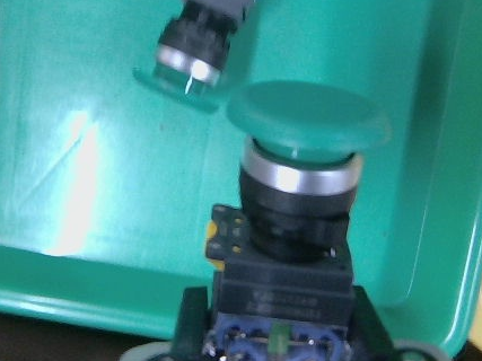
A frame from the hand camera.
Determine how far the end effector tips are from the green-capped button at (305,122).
6.6 centimeters.

